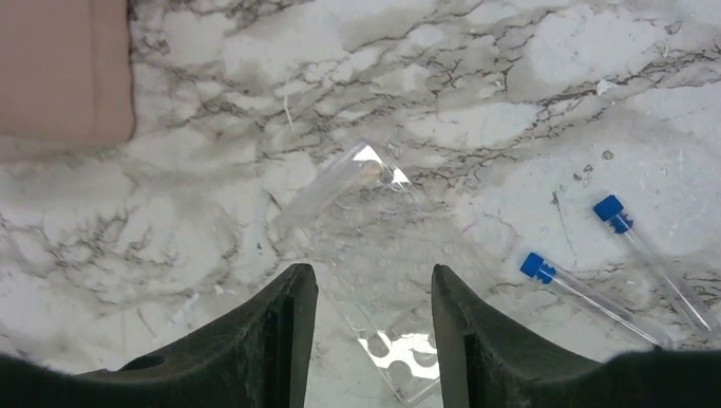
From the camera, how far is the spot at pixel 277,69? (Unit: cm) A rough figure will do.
32
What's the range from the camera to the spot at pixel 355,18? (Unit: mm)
296
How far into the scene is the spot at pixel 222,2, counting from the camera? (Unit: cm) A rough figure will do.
33
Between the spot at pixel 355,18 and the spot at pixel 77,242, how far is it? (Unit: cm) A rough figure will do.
29
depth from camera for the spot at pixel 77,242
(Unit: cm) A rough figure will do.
38
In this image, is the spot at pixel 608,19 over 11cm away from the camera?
Yep.
